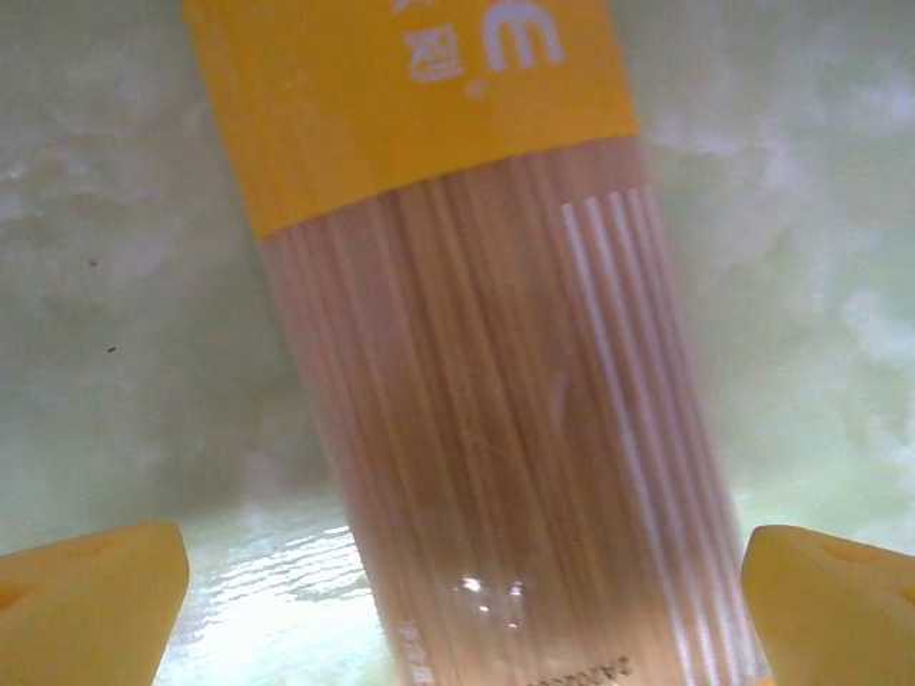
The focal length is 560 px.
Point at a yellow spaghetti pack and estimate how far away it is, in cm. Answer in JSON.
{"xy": [486, 429], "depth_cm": 10.7}
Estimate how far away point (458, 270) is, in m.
0.104
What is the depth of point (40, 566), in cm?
7.3
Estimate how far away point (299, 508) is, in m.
0.130
